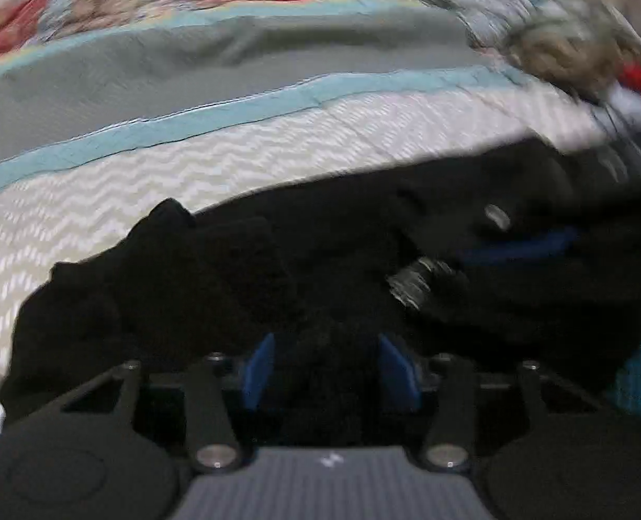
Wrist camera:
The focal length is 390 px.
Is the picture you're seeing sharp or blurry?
Somewhat blurry
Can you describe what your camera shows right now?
A gripper is at the bottom of the view, over a crumpled black cloth item lying on patterned fabric with pale blue trim, with more colourful cloth behind it.
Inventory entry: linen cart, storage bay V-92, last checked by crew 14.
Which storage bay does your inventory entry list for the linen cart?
V-92
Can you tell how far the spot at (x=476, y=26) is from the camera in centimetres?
68.7
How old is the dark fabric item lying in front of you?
I can't tell its age from a photo.
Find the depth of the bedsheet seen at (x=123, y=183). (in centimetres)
31.7
